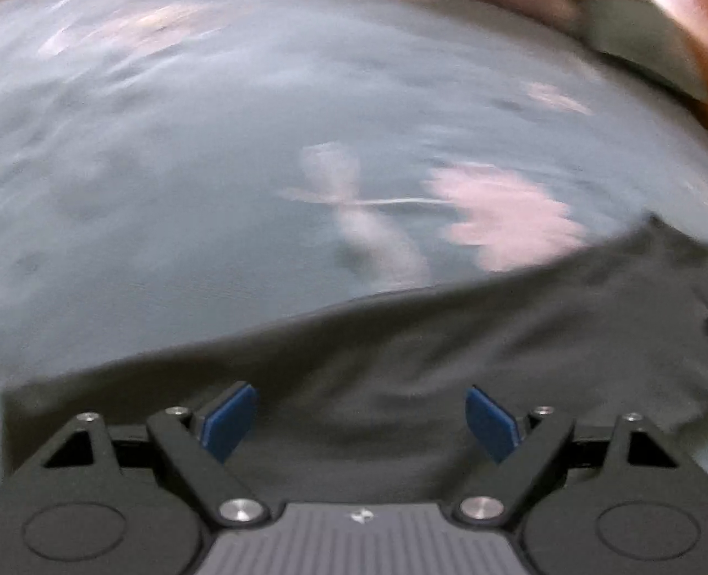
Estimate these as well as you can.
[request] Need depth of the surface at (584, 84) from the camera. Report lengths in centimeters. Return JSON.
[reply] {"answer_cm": 57.0}
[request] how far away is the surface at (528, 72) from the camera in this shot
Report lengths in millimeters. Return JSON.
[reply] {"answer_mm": 519}
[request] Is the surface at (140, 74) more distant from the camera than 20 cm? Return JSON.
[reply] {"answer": true}
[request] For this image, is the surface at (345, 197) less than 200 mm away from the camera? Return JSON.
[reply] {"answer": false}
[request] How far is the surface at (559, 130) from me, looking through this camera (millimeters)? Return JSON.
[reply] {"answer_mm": 434}
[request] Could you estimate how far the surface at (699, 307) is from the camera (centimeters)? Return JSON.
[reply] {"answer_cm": 31.7}
